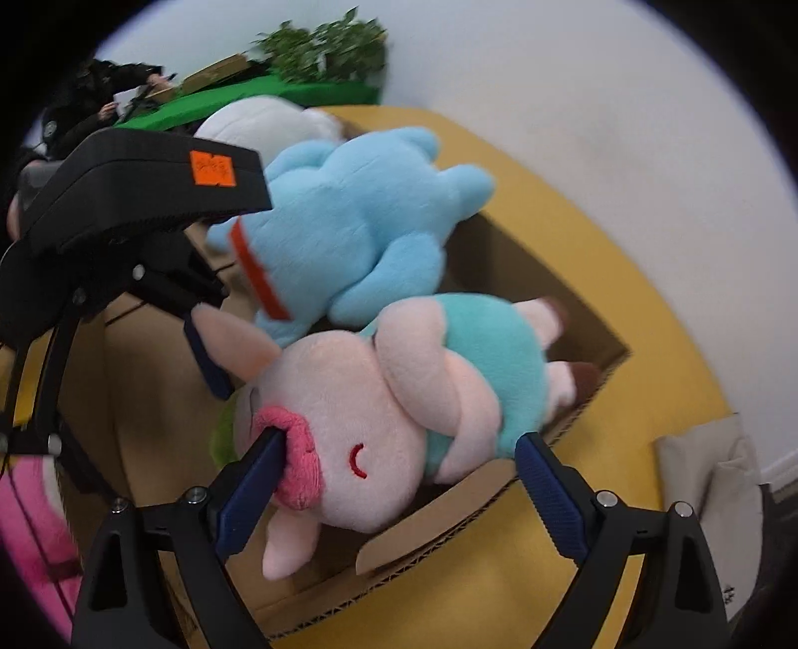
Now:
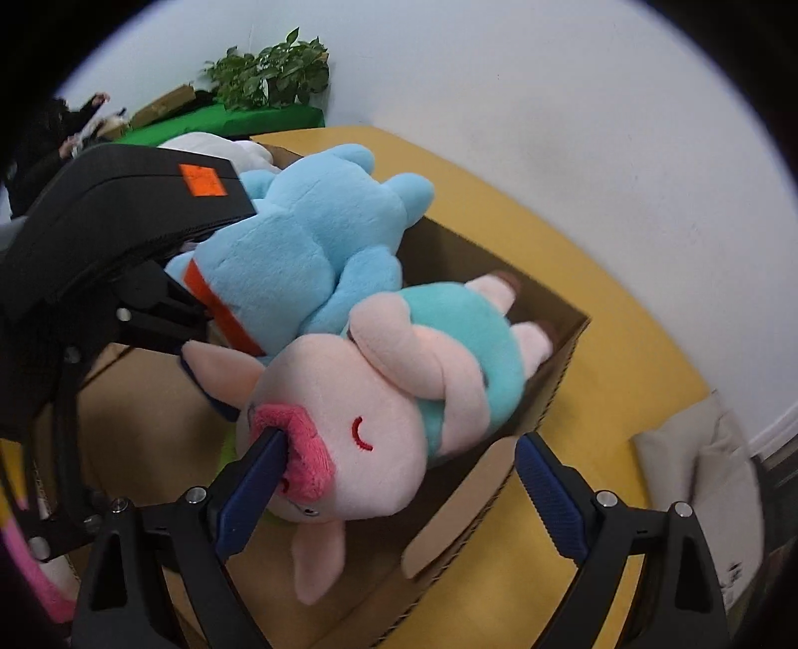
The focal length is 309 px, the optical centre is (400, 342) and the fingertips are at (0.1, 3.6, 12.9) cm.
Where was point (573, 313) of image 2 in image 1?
[616, 343]
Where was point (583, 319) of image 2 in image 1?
[624, 350]
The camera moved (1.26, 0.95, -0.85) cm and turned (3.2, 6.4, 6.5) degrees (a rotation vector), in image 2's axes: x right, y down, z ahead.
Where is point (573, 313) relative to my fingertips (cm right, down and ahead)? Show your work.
In image 1: (616, 343)
Lens distortion: too large to triangulate
Depth ≈ 19.8 cm
Right of the camera ≈ 12.6 cm
Down from the camera ≈ -2.1 cm
Offset = (right, down, depth) - fingertips = (12.6, -2.1, 19.8) - (0.1, 3.6, 12.9) = (12.5, -5.7, 6.9) cm
If I closed now, would that point be between the fingertips? no
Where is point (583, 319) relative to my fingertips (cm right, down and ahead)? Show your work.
In image 1: (624, 350)
Lens distortion: too large to triangulate
Depth ≈ 19.5 cm
Right of the camera ≈ 13.2 cm
Down from the camera ≈ -1.6 cm
Offset = (right, down, depth) - fingertips = (13.2, -1.6, 19.5) - (0.1, 3.6, 12.9) = (13.1, -5.2, 6.6) cm
If I closed now, would that point be between the fingertips? no
